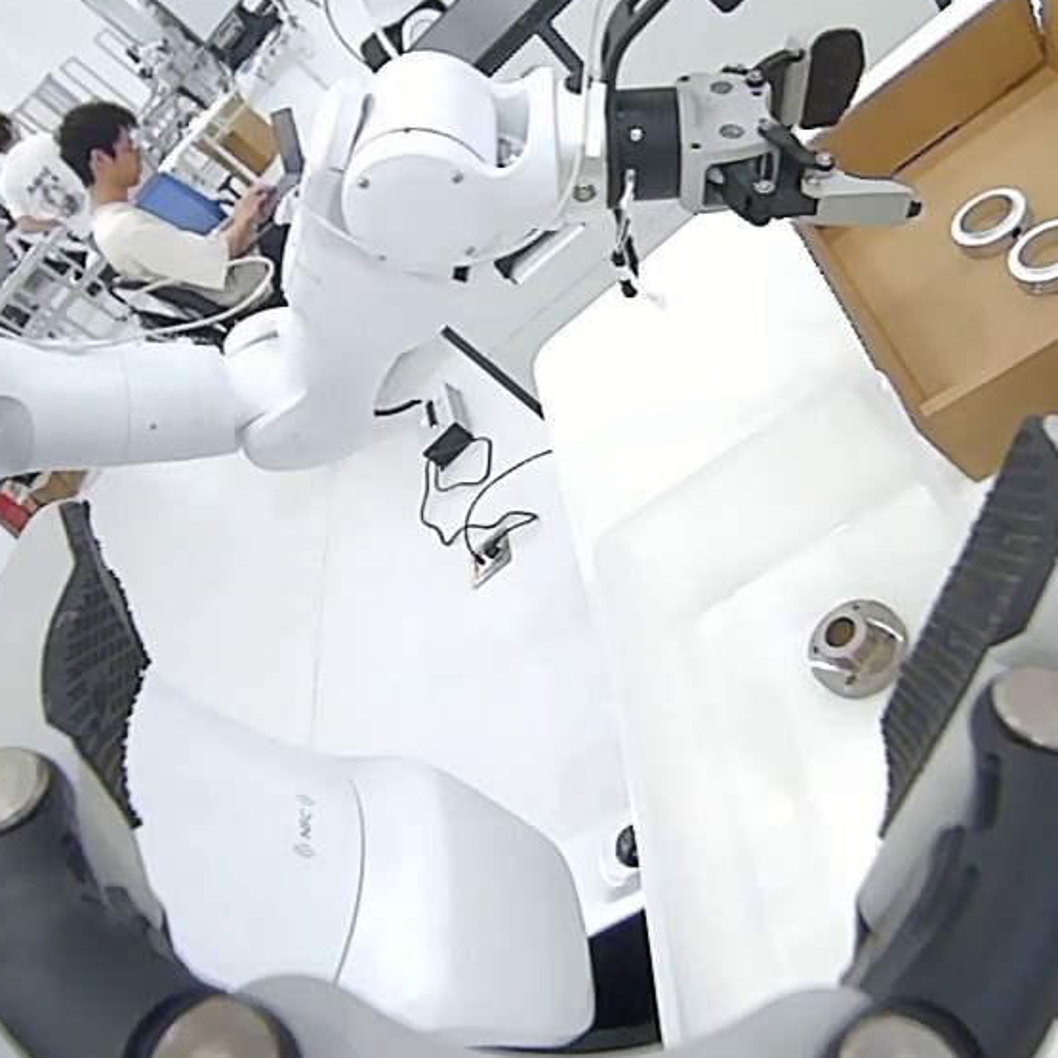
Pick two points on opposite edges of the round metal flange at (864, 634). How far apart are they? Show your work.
Actual size ≈ 5.5 cm
Edges: (832, 691), (882, 603)
Apparent size = √((882 − 832)² + (691 − 603)²) = 101 px
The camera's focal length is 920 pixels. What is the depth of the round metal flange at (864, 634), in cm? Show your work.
Distance from the camera = focal length × actual size / apparent size = 920 × 5.5 / 101 = 50.1 cm
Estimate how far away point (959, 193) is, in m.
0.659
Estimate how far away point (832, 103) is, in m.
0.464
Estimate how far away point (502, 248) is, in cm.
47.9
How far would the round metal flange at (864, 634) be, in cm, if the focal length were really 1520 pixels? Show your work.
Distance from the camera = focal length × actual size / apparent size = 1520 × 5.5 / 101 = 82.8 cm
